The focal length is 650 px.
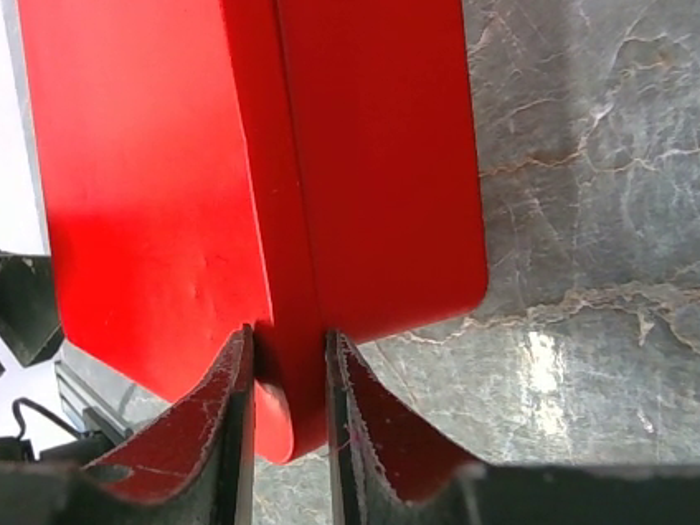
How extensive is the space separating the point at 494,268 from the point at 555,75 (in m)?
0.05

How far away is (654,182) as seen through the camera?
13.5 cm

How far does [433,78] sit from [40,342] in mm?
258

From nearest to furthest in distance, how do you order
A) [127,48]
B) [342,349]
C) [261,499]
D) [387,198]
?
[342,349], [387,198], [127,48], [261,499]

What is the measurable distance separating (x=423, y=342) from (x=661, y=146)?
0.10m

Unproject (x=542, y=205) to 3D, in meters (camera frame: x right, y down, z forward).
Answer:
(0.046, -0.014, 0.158)

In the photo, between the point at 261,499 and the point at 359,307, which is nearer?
the point at 359,307

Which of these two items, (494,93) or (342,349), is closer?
(342,349)

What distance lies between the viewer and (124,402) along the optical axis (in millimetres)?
563

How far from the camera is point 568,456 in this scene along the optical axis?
0.542 ft

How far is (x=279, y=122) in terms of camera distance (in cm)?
13.1

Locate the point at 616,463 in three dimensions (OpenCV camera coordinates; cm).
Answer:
(6.3, 4.8, 15.8)

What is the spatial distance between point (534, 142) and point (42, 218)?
2.566 ft

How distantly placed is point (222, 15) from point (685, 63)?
89mm

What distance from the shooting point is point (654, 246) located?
0.14 m

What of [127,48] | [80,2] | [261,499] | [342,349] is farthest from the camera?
[261,499]

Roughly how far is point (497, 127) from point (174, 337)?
0.10 meters

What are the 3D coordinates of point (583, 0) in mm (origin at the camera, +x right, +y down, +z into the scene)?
(50, -56, 140)

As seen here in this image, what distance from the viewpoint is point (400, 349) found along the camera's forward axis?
21.4 cm

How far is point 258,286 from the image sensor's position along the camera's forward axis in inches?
5.34

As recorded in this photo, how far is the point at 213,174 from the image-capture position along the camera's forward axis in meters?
0.14

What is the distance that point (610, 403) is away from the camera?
15.3 cm

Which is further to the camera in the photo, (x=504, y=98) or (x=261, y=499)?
(x=261, y=499)
